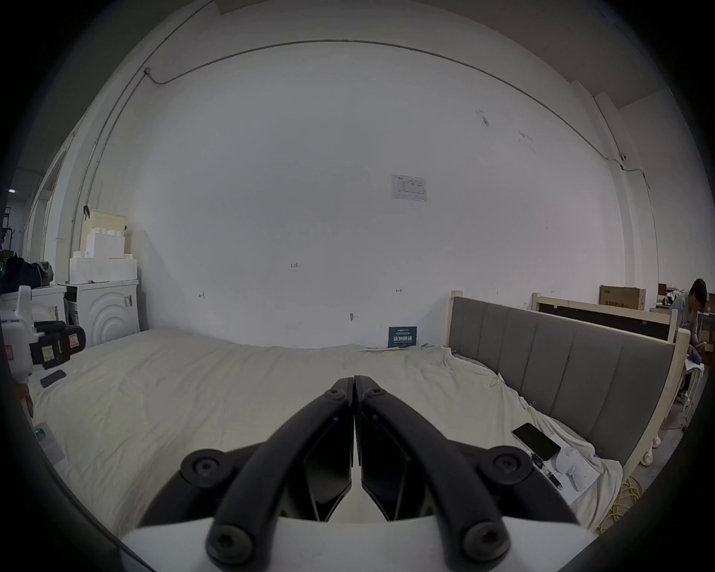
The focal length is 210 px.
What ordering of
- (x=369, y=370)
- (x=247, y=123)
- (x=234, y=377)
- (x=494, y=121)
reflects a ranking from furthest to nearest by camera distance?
(x=494, y=121) → (x=247, y=123) → (x=369, y=370) → (x=234, y=377)

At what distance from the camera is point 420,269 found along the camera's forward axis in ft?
4.090

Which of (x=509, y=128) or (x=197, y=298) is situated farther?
(x=509, y=128)

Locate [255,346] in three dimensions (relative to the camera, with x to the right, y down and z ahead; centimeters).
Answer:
(-57.8, 33.9, 107.4)

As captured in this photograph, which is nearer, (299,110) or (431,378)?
(431,378)

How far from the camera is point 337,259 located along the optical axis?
1.206 m

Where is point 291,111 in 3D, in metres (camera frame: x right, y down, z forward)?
(-0.469, -1.240, 1.116)

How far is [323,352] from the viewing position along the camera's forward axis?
1.089m

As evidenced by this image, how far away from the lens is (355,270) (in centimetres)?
121.7

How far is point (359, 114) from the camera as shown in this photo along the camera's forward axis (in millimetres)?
1155

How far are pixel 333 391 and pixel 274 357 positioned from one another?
1.004m

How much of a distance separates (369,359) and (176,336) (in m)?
1.221

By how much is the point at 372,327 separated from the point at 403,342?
0.218 meters

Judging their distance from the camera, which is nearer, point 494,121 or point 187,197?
point 187,197

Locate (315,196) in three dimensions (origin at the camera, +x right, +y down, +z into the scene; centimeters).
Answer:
(-25.2, -54.0, 117.5)

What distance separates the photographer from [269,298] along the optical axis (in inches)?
46.61

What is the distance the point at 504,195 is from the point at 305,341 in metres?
1.752

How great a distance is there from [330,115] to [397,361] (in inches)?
62.61

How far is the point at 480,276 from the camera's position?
1.279m

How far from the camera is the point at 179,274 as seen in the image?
3.691 ft

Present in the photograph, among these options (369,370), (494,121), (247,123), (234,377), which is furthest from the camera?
(494,121)

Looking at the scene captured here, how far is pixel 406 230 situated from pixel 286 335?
0.954 metres

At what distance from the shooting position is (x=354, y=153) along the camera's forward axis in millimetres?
1175
